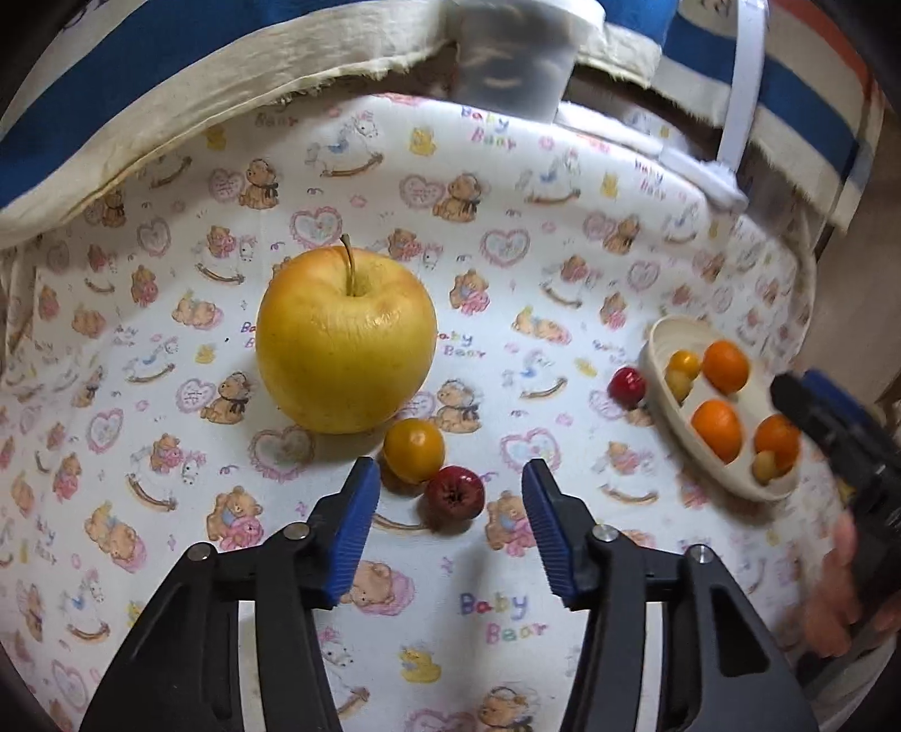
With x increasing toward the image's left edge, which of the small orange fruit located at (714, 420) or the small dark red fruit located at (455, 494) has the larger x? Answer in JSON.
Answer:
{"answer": "the small dark red fruit"}
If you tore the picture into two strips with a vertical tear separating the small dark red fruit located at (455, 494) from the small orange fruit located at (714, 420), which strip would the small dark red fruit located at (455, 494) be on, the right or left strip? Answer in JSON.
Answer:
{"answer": "left"}
